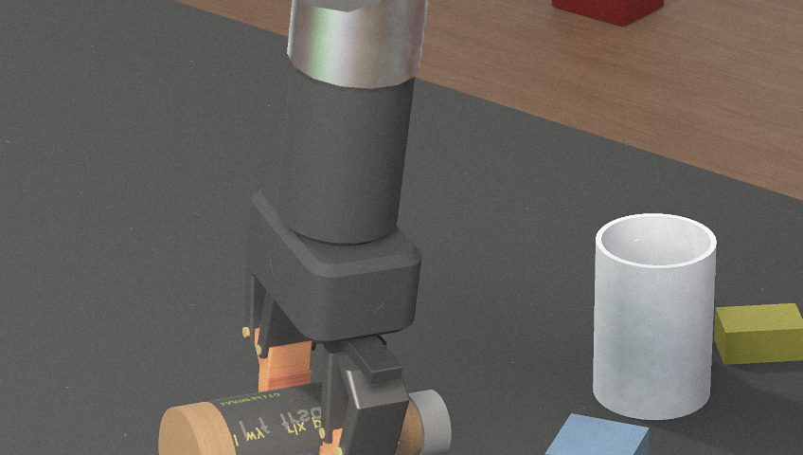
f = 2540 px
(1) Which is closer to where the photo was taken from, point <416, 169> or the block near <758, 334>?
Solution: Going with the block near <758, 334>.
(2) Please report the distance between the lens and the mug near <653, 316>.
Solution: It's 1.36 m away.
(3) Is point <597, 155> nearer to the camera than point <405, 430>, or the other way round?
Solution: It's point <405, 430>.
